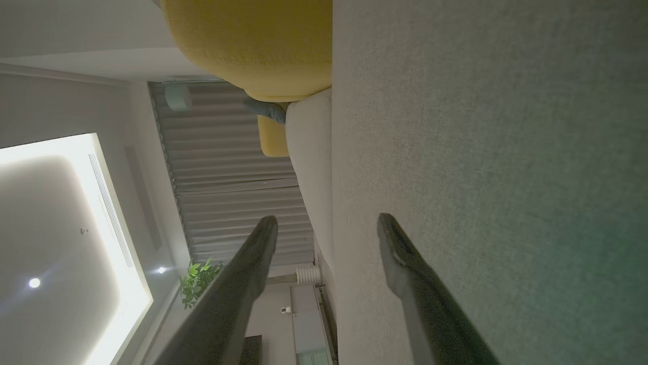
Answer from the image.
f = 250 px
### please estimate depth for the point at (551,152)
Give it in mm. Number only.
86

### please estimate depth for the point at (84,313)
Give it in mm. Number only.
2379

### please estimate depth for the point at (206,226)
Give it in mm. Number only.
4064

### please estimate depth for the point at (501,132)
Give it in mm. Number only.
103

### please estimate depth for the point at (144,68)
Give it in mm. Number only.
2303

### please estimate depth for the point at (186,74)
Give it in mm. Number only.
2898

